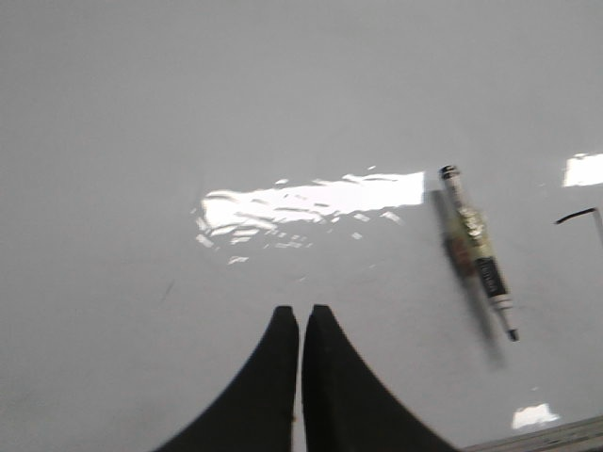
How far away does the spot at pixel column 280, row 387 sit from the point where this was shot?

About 7.7 centimeters.

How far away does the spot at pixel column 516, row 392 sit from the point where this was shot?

About 30.2 centimeters.

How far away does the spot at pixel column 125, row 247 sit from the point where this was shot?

About 29.9 centimeters.

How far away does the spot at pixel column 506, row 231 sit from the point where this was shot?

About 36.1 centimeters.

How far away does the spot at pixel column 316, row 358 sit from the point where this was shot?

About 8.9 centimeters.

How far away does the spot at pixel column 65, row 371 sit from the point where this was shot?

About 25.9 centimeters.

